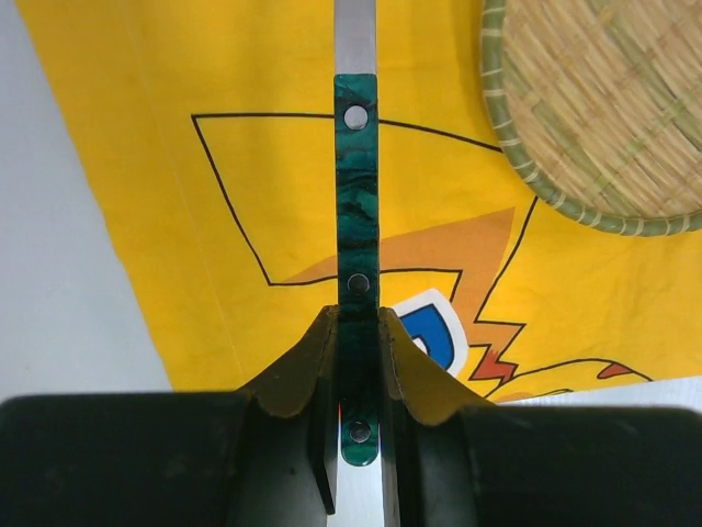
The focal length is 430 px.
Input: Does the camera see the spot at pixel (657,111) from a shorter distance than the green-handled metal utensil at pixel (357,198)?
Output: no
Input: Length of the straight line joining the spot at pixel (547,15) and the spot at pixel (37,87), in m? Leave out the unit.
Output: 0.220
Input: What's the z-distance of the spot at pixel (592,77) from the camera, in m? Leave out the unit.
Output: 0.184
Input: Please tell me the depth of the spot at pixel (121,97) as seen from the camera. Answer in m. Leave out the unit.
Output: 0.188
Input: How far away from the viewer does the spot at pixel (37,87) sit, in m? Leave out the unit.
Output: 0.187
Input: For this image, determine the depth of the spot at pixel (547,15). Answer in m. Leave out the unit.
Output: 0.172
